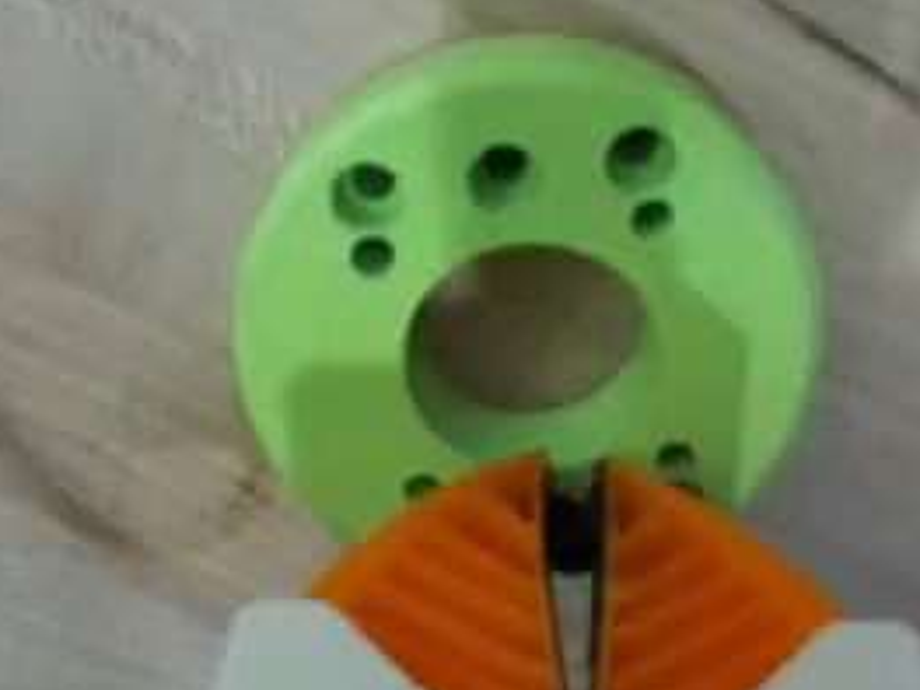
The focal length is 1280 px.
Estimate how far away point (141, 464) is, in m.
0.22
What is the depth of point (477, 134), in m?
0.17
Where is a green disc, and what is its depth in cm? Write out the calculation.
Pixel: (529, 141)
Edges: (234, 302), (813, 254)
Apparent size = √((813 − 234)² + (302 − 254)²) = 581 px
Physical size ≈ 8.4 cm
Distance = focal length × physical size ÷ apparent size = 1280 × 8.4 ÷ 581 = 18.5 cm
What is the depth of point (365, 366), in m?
0.19
